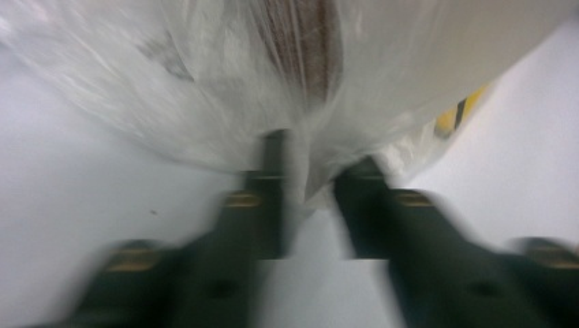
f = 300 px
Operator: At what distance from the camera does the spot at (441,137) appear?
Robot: 15.2 centimeters.
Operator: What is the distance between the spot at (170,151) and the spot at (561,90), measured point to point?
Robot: 27.8 centimeters.
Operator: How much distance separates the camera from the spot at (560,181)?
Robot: 17.5 centimeters.
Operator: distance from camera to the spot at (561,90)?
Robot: 22.1 centimeters.
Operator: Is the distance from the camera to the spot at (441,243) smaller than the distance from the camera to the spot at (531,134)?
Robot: Yes.
